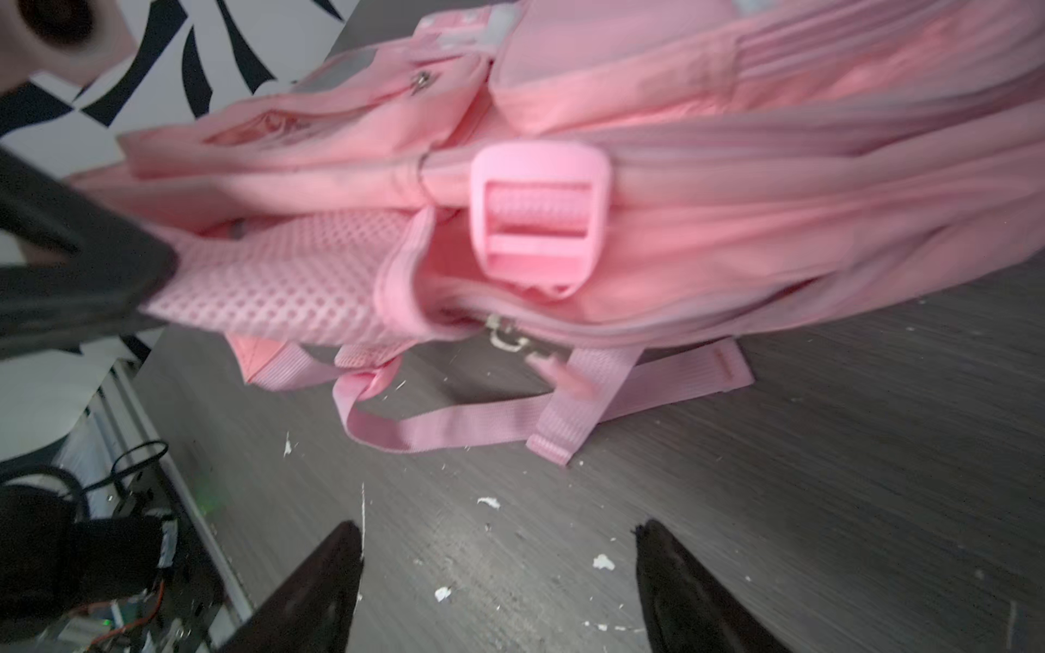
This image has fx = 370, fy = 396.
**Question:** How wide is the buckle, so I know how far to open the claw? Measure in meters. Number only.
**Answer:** 0.036

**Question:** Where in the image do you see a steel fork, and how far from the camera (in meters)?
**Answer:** no steel fork visible

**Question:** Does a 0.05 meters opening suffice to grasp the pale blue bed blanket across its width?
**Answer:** no pale blue bed blanket in view

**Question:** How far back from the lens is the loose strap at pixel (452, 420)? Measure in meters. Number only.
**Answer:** 0.266

